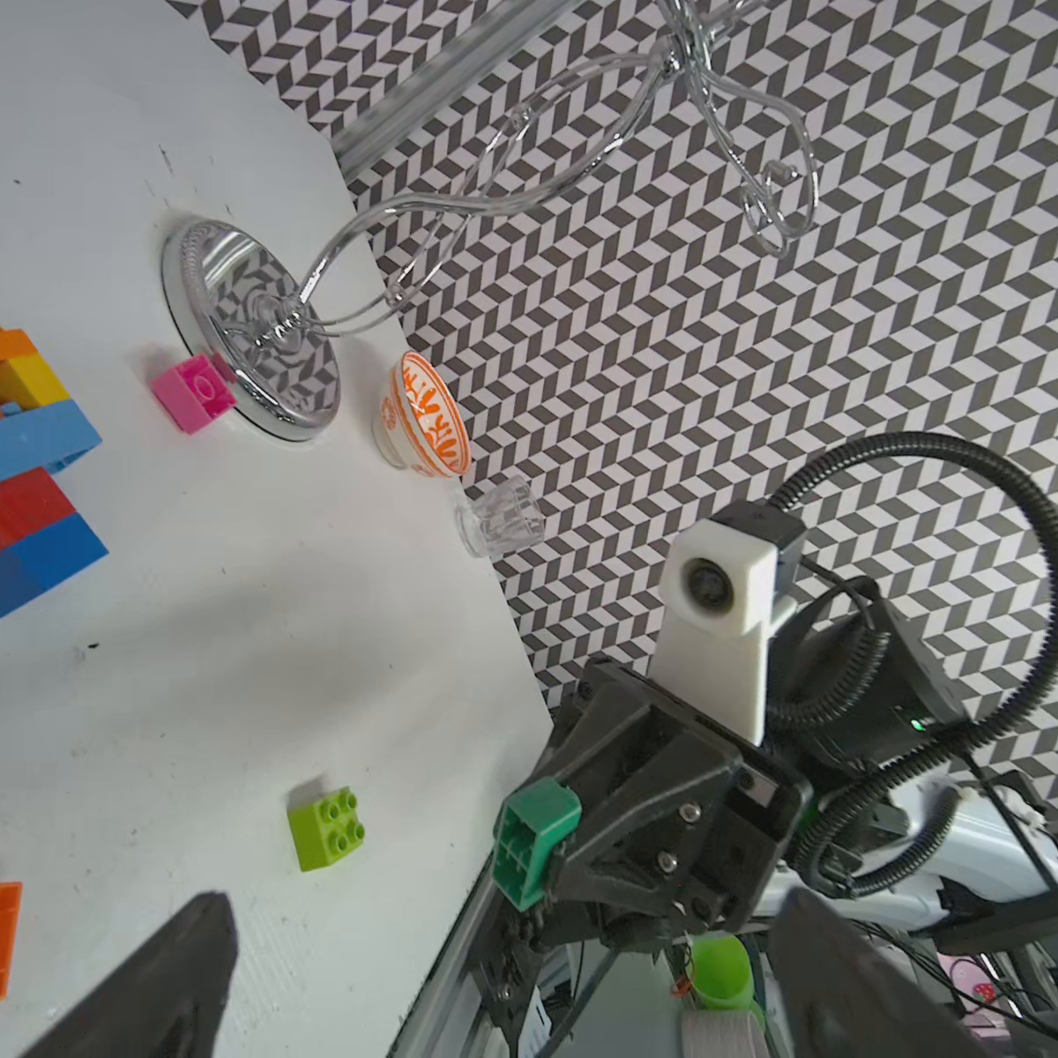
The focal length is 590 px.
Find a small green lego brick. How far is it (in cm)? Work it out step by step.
Location: (325, 824)
Edges: (294, 844), (357, 817)
Size in the image = √((357 − 294)² + (844 − 817)²) = 69 px
True size ≈ 3.6 cm
Depth = focal length × true size / size in the image = 590 × 3.6 / 69 = 30.8 cm
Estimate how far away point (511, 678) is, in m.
0.69
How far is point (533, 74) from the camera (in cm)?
70.9
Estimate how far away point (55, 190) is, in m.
0.33
